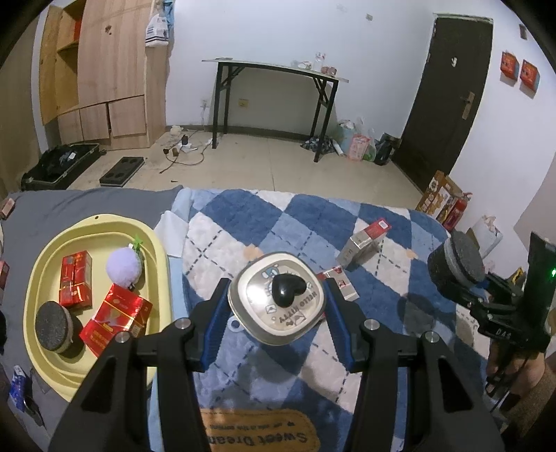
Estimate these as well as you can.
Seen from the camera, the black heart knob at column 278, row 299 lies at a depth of 3.6 inches.
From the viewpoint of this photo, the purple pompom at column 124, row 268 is 8.9 inches away.
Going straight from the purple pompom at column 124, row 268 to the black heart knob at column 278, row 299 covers 9.4 inches.
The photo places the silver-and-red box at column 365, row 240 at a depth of 11.1 inches.
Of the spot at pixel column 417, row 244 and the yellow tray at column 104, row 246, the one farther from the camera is the spot at pixel column 417, row 244.
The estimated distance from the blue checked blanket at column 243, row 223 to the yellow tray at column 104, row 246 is 9.4 inches.
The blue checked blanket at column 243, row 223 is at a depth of 13.5 inches.
